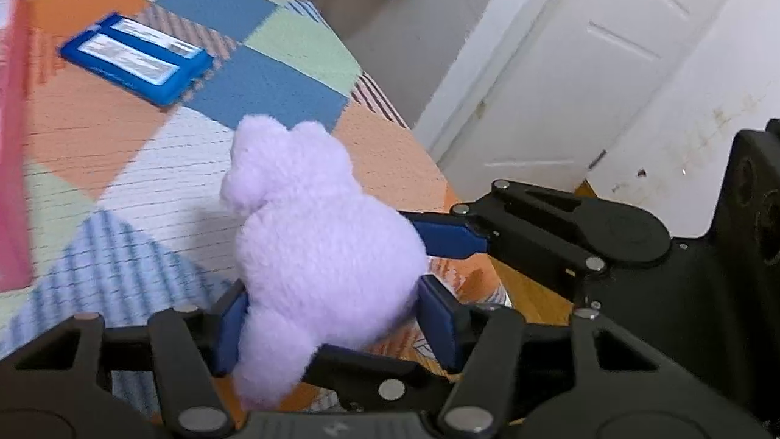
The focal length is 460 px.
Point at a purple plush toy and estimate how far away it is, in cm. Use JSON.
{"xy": [322, 251], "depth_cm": 14.2}
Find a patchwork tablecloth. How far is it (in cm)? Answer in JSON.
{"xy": [267, 74], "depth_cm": 43.4}
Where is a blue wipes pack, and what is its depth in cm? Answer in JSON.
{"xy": [136, 56], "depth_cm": 35.9}
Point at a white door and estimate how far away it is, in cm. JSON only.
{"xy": [602, 7], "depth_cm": 86.3}
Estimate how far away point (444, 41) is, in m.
0.929
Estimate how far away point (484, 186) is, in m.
1.344
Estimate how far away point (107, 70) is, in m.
0.347
